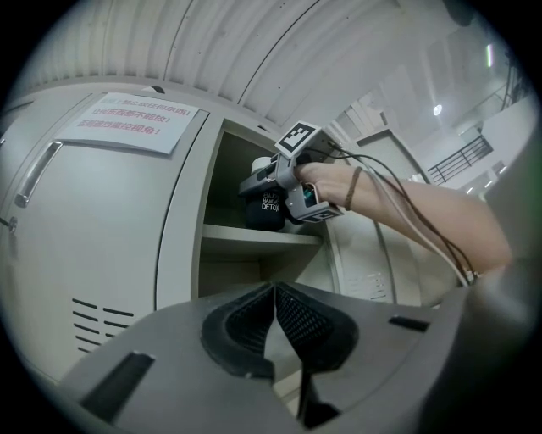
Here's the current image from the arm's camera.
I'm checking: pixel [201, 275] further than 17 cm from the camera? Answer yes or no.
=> Yes.
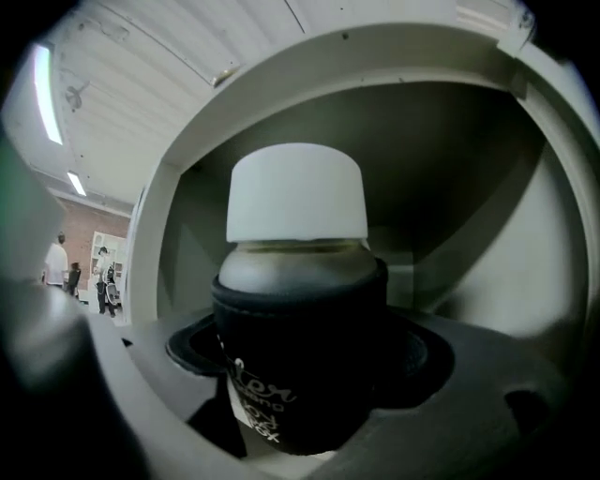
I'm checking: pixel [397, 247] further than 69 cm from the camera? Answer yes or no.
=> No.
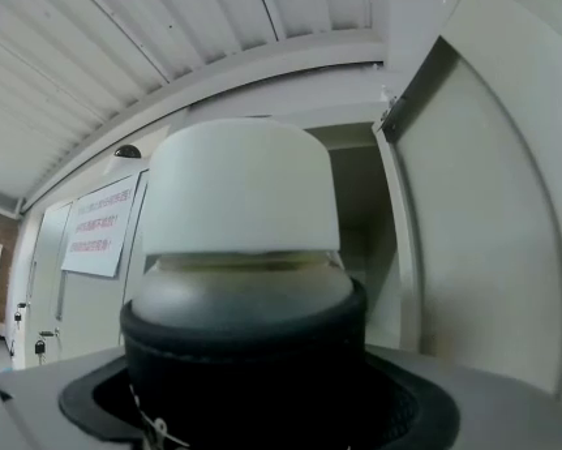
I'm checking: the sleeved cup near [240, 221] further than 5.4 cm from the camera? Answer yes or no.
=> Yes.
